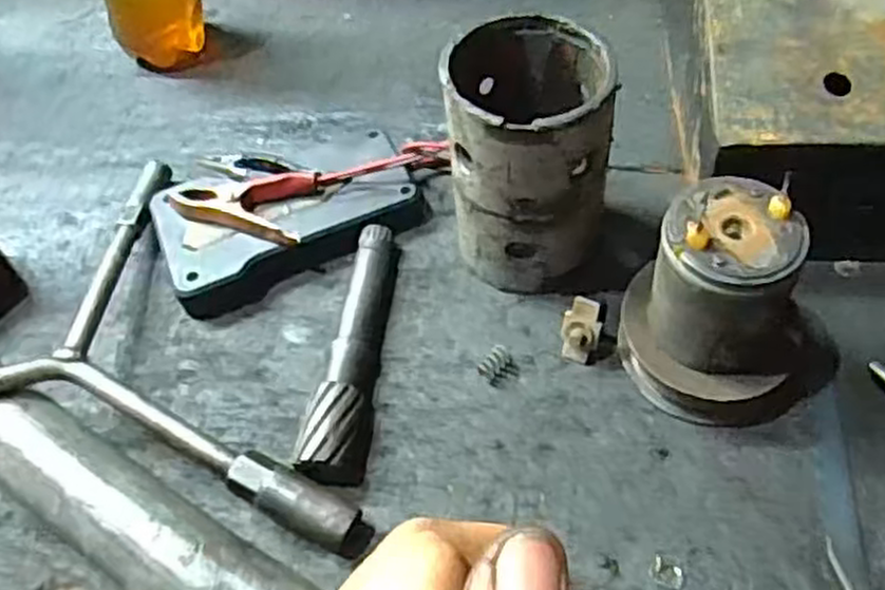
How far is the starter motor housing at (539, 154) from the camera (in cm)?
35.3
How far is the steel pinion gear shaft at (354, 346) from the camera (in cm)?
34.7
